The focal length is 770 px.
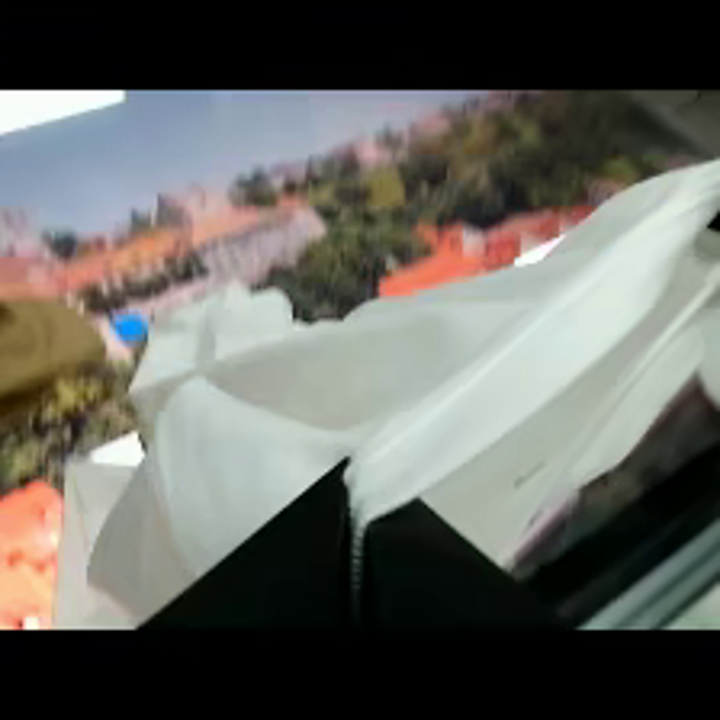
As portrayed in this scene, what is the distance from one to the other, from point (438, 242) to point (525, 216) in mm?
121

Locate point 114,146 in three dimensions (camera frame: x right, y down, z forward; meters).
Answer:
(-0.243, -0.249, 0.848)

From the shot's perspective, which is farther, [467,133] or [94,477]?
[467,133]

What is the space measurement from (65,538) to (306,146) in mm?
525

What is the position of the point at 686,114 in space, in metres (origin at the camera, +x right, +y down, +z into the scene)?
(0.480, -0.354, 1.057)

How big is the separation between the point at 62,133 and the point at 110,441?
15.36 inches

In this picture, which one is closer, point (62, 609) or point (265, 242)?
point (62, 609)

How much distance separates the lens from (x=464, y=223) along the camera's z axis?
0.872 metres

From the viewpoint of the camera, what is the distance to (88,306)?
0.729 meters

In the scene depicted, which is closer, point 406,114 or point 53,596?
point 53,596

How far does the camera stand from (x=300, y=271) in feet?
2.611

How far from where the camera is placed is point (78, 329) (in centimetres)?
70.0

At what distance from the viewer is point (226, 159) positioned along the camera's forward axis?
2.844 ft

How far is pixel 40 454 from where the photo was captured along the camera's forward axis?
0.634 meters

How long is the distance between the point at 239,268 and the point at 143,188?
14.5 cm

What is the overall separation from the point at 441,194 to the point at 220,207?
25.6 centimetres

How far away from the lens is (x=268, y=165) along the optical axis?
87.1cm

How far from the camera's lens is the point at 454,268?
32.79 inches

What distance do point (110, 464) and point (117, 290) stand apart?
194mm

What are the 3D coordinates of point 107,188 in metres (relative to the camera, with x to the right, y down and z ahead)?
(-0.241, -0.195, 0.815)

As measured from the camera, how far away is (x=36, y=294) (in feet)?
2.385
